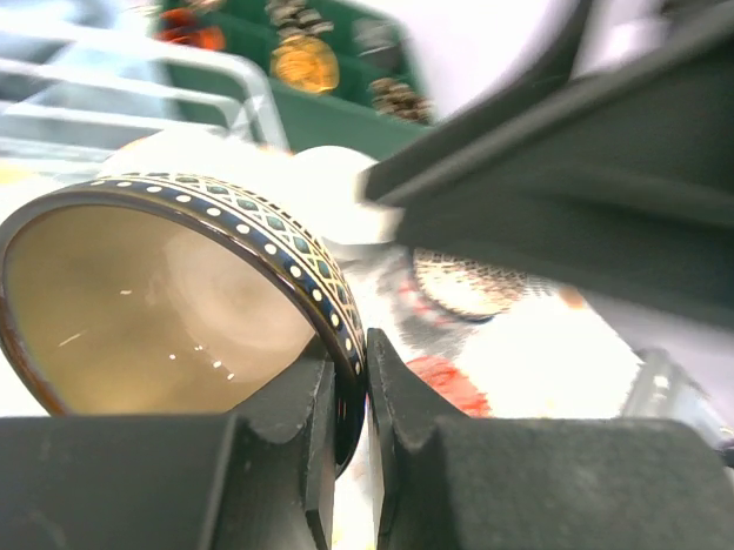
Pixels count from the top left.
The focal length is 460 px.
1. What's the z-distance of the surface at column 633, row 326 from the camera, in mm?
Estimated at 638mm.
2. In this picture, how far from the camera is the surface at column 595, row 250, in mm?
Close to 97mm.
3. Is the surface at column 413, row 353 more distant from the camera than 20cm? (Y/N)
Y
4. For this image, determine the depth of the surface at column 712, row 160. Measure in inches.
Around 3.7in.
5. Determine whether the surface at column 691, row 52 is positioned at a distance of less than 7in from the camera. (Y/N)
Y
